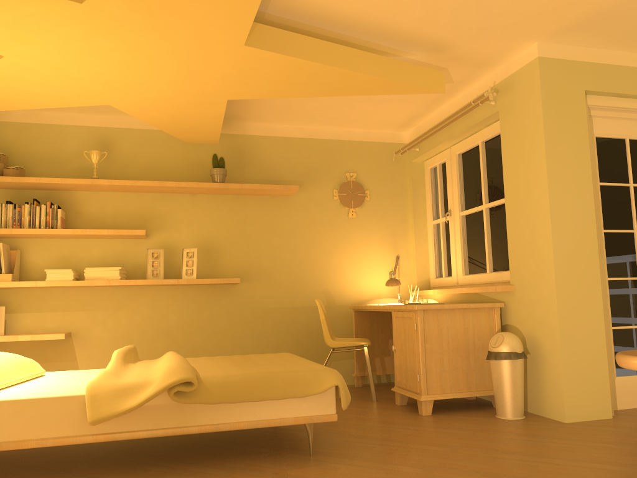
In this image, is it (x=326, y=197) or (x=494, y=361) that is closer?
(x=494, y=361)

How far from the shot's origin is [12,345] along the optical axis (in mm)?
4346

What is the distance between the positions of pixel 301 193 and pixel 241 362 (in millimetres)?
2246

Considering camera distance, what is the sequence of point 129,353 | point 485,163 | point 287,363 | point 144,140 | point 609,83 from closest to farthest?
point 287,363
point 129,353
point 609,83
point 485,163
point 144,140

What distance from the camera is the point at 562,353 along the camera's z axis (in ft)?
11.0

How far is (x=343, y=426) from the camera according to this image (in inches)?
133

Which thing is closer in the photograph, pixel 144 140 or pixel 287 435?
pixel 287 435

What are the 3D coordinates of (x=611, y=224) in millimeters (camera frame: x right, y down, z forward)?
(2031, -97, 3820)

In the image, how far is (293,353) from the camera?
493 cm

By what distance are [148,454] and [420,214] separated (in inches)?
134

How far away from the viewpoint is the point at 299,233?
5.07m

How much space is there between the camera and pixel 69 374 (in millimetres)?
3198

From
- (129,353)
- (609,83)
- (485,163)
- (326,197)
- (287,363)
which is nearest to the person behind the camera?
(287,363)

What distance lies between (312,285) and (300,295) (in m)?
0.14

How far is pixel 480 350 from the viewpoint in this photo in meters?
3.82

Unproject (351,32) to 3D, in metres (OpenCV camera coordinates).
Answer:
(0.20, -1.27, 3.39)

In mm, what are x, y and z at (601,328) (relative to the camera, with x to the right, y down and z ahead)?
(1775, 559, 3457)

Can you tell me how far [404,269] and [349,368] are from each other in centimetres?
108

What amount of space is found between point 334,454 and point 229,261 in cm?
245

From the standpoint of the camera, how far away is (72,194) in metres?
4.59

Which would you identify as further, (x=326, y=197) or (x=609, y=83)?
(x=326, y=197)

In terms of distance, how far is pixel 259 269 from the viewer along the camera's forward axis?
4938 mm

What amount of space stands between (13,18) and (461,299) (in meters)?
3.56
